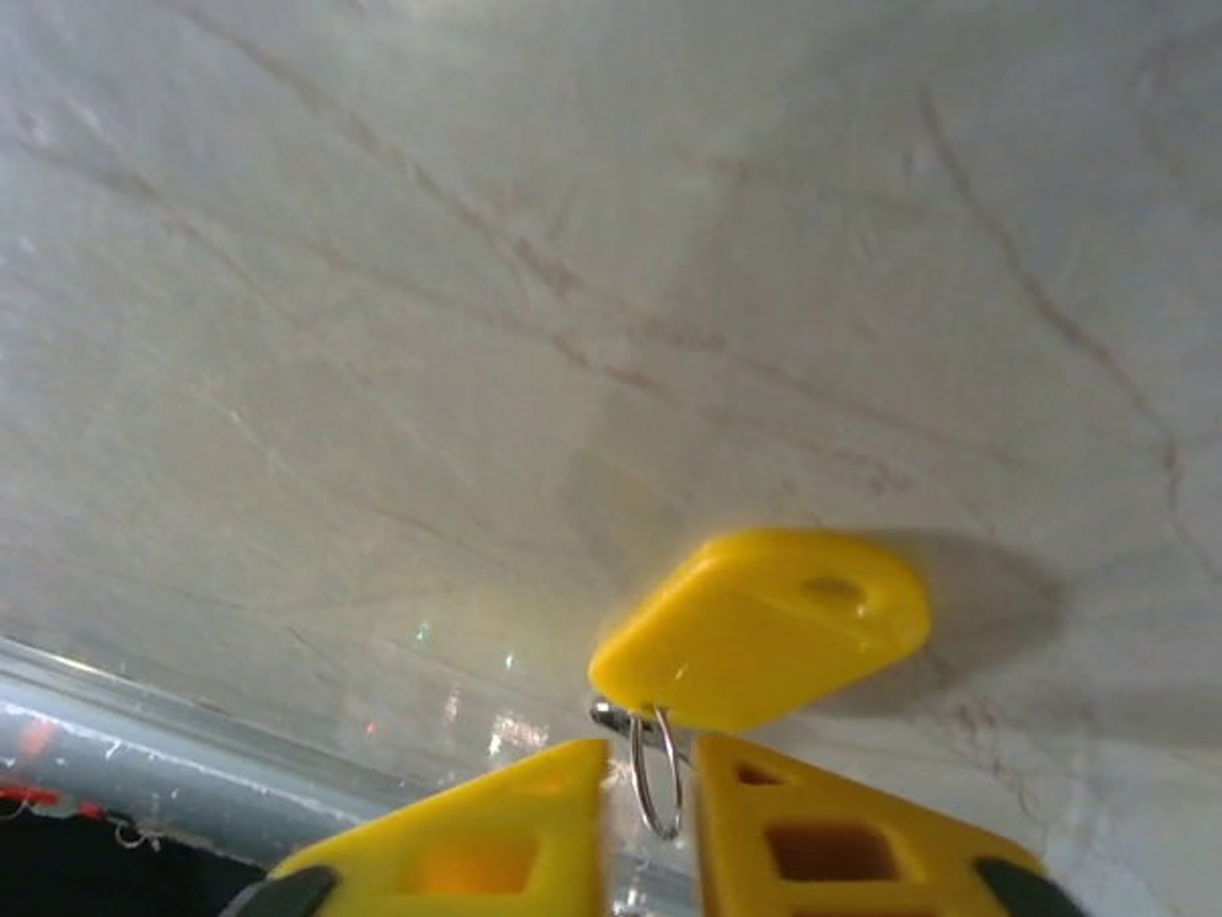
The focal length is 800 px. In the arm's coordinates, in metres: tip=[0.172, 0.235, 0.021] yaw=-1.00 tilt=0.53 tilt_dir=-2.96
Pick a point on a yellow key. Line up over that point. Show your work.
Yellow key: pixel (768, 627)
Spot straight below the gripper: (663, 711)
Gap right in the image: about 0.010 m
Gap up in the image: about 0.028 m
Image right, in the arm's axes = (cos(yaw), sin(yaw)) = (cos(-1.00), sin(-1.00)) = (0.540, -0.841)
Image up, in the arm's axes = (-sin(yaw), cos(yaw)) = (0.841, 0.540)
Move = gap right * image right + gap up * image up = 0.010 * (0.540, -0.841) + 0.028 * (0.841, 0.540) = (0.029, 0.007) m
Goal = tip + move = (0.172, 0.235) + (0.029, 0.007) = (0.201, 0.242) m
Distance to move = sqrt(0.029^2 + 0.007^2) = 0.030 m
Lined up before the move (within 0.02 m)? 0.030 >= 0.02, so no
